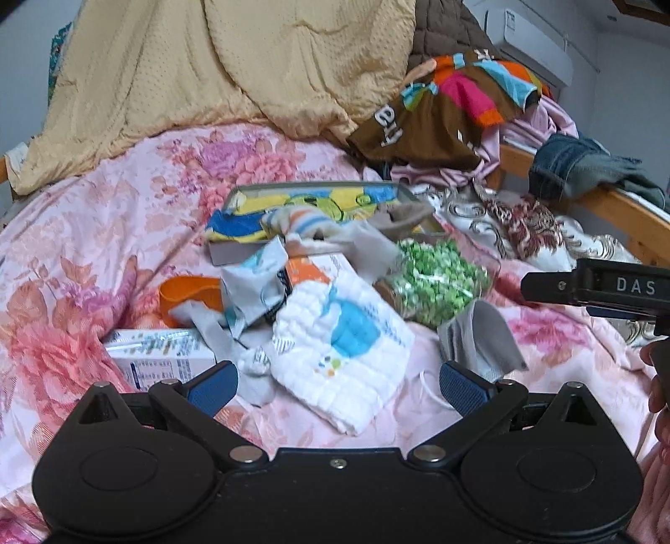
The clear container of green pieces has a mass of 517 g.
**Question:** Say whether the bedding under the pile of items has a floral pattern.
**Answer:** Yes, it does.

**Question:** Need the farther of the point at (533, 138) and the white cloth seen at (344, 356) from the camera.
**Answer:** The point at (533, 138)

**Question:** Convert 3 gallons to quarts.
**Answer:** 12 quarts

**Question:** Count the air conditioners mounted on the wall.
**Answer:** There is one air conditioner on the wall.

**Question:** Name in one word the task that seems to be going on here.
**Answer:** Tidying

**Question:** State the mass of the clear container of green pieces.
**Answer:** The clear container of green pieces has a mass of 517 g.

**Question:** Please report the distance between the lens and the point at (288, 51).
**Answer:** Roughly 79.9 centimetres

